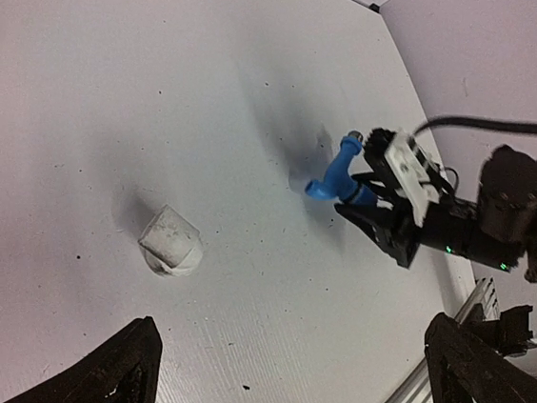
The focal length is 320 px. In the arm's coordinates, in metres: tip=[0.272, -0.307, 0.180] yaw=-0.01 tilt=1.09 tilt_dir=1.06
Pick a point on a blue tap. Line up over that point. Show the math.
Blue tap: pixel (339, 185)
Where the gripper would land: (140, 317)
Error right in the image ~ 0.174 m
Error up in the image ~ 0.145 m
Image right, in the arm's axes = (cos(yaw), sin(yaw)) = (cos(-0.01), sin(-0.01)) = (1.000, -0.010)
Image up, in the arm's axes = (-sin(yaw), cos(yaw)) = (0.010, 1.000)
Move = error right * image right + error up * image up = 0.174 * (1.000, -0.010) + 0.145 * (0.010, 1.000) = (0.175, 0.143) m
Target = tip + move = (0.272, -0.307) + (0.175, 0.143) = (0.447, -0.164) m
Distance to move = sqrt(0.175**2 + 0.143**2) = 0.226 m
Lined up already (within 0.02 m)? 0.226 >= 0.02, so no
